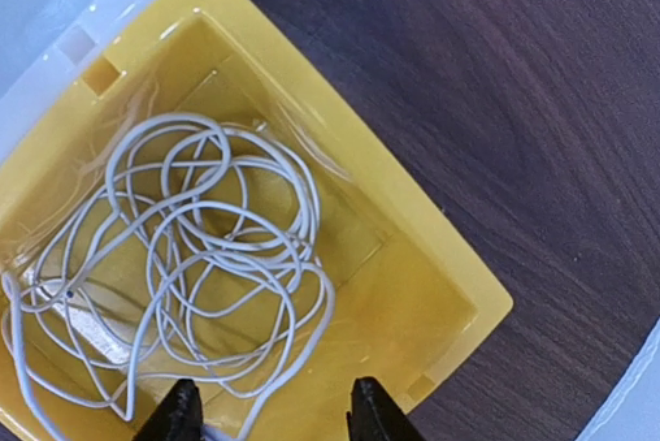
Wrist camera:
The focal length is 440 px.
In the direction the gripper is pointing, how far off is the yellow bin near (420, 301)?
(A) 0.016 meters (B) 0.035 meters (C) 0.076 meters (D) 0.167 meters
(B)
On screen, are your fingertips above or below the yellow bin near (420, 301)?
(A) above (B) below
(B)
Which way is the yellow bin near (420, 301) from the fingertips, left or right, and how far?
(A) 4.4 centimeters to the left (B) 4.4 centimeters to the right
(B)
